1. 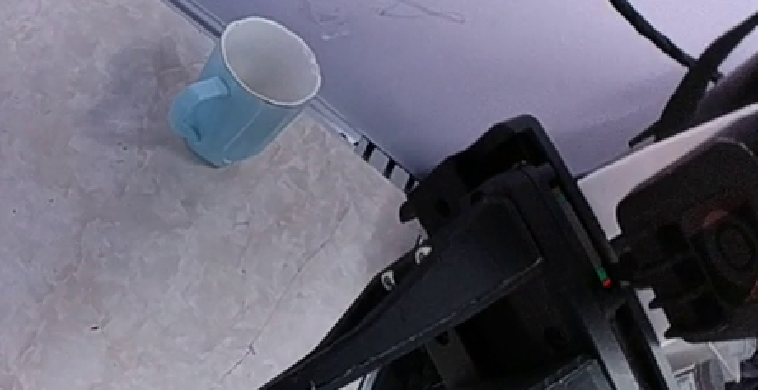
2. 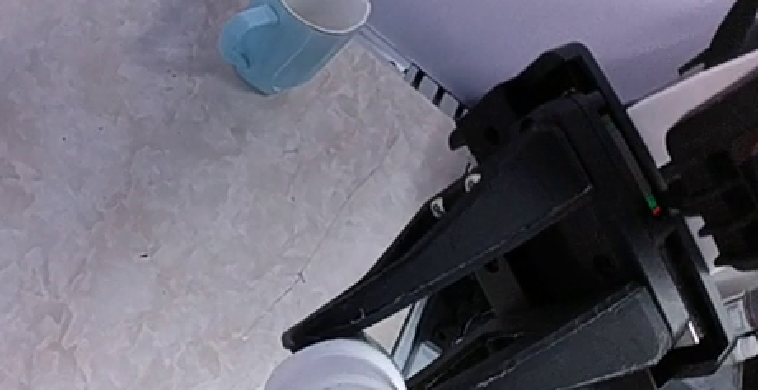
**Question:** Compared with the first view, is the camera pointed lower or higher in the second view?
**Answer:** Lower

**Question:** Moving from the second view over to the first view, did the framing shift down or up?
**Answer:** Up

